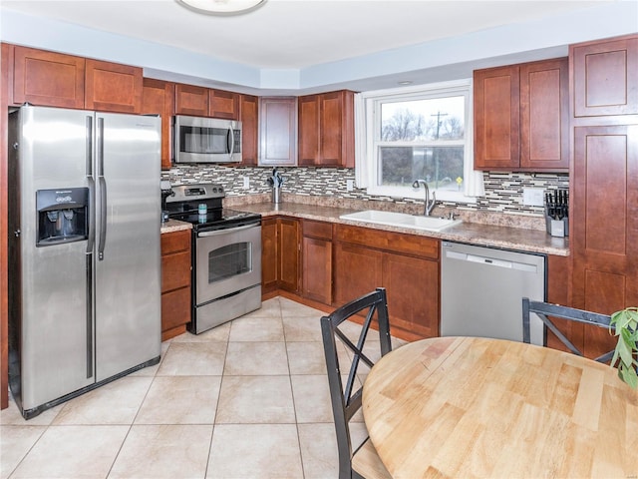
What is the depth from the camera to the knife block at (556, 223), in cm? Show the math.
Edge pixels: (559, 205), (559, 237)
Real size across the view ≈ 21.3 cm
Apparent size = 237 − 205 = 32 px
Focal length ≈ 440 px
Distance from the camera = focal length × real size / apparent size = 440 × 21.3 / 32 = 292.9 cm
